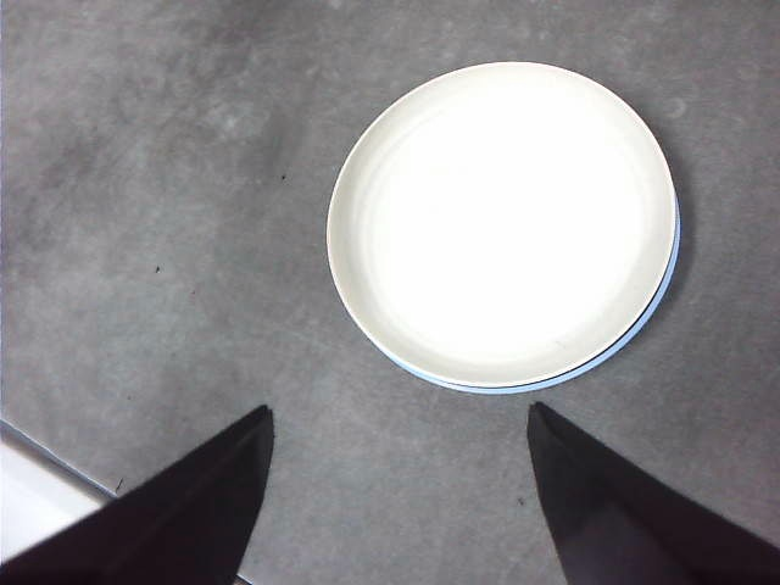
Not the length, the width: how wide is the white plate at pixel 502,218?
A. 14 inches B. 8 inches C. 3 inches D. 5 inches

B

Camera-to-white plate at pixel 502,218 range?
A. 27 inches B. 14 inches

B

